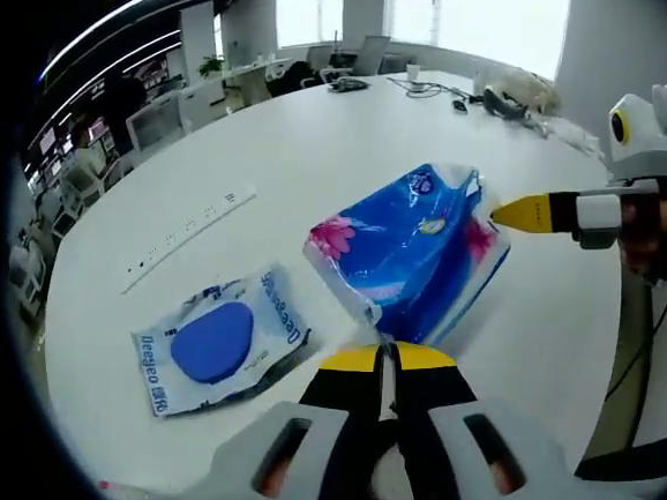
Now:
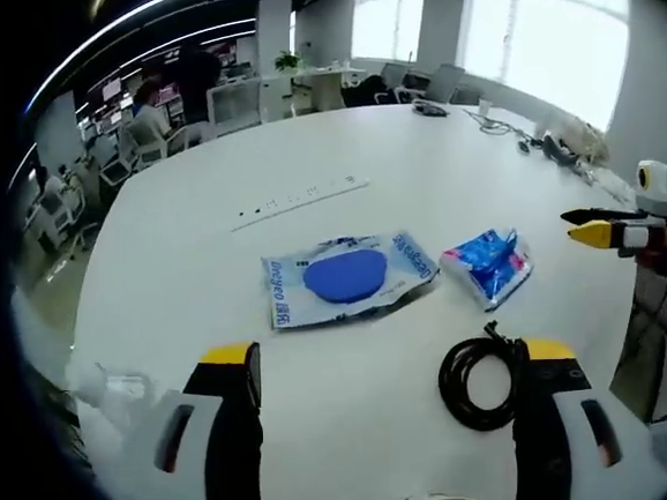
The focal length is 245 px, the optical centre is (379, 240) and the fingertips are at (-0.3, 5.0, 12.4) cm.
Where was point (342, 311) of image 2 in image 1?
[208, 395]
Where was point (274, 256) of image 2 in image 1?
[143, 329]
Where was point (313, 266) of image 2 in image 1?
[179, 334]
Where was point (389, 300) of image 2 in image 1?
[252, 380]
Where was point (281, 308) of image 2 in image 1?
[157, 392]
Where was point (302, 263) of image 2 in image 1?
[171, 332]
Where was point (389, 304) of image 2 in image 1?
[253, 385]
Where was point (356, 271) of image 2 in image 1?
[219, 338]
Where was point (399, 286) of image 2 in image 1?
[263, 359]
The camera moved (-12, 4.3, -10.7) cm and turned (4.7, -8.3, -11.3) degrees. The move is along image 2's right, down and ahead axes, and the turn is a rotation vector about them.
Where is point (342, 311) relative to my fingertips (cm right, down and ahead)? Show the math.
Match in image 1: (208, 395)
Lens distortion: too large to triangulate
Estimated depth ≈ 27.2 cm
Right of the camera ≈ -4.4 cm
Down from the camera ≈ 8.1 cm
From the fingertips = (right, down, depth) - fingertips = (-4.4, 8.1, 27.2) - (-0.3, 5.0, 12.4) = (-4.1, 3.1, 14.8) cm
Would the fingertips close on that exact spot? no
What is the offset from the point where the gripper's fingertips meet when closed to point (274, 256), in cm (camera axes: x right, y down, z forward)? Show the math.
Match in image 1: (143, 329)
Lens distortion: too large to triangulate
Estimated depth ≈ 33.3 cm
Right of the camera ≈ -15.5 cm
Down from the camera ≈ 2.3 cm
From the fingertips = (right, down, depth) - fingertips = (-15.5, 2.3, 33.3) - (-0.3, 5.0, 12.4) = (-15.2, -2.7, 20.9) cm
Would the fingertips close on that exact spot? no
